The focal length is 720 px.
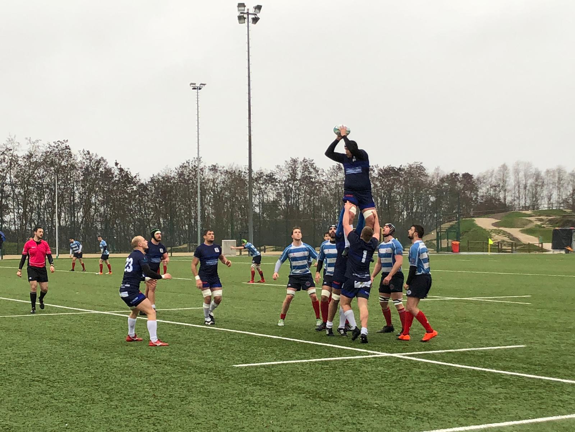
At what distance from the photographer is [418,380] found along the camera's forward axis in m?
8.41

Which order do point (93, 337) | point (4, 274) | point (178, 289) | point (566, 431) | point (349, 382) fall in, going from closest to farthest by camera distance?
point (566, 431), point (349, 382), point (93, 337), point (178, 289), point (4, 274)

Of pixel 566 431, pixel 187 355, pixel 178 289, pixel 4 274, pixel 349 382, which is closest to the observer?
pixel 566 431

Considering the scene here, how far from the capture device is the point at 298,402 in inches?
287

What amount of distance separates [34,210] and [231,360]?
65596 millimetres

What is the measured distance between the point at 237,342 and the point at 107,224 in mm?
64572

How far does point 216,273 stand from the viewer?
46.9 feet

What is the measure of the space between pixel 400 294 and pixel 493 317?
3493 millimetres

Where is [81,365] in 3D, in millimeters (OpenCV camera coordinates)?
(-2723, 1972, 9539)

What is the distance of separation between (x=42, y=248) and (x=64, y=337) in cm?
551

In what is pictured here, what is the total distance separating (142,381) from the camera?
842 centimetres

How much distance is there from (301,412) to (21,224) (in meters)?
67.5

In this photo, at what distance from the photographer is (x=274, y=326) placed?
13906 millimetres

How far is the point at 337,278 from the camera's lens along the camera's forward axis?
472 inches

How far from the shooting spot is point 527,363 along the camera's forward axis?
31.4 ft

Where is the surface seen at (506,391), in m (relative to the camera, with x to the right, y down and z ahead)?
(2.37, 1.89, 7.78)

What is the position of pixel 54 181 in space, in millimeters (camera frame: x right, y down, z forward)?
(-24068, -3539, 74312)

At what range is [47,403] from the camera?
7.29 metres

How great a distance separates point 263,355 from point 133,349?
2.12 metres

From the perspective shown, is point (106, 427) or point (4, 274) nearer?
point (106, 427)

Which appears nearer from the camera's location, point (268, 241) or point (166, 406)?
point (166, 406)

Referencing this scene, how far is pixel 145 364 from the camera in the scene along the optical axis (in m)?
9.61
